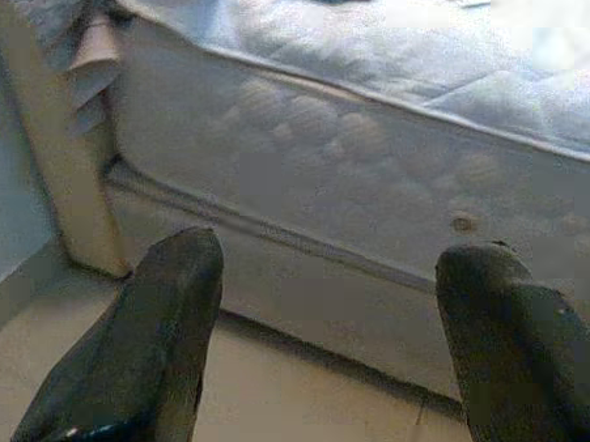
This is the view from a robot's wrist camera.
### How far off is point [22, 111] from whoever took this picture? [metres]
around 0.801 m

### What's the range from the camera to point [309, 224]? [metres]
around 0.720 m

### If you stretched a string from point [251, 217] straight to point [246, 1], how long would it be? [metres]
around 0.294 m

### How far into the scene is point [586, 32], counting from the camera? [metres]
around 0.585 m

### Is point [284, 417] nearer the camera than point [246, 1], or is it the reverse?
point [246, 1]

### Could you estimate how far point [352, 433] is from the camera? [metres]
around 0.824 m

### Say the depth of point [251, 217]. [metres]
around 0.767 m

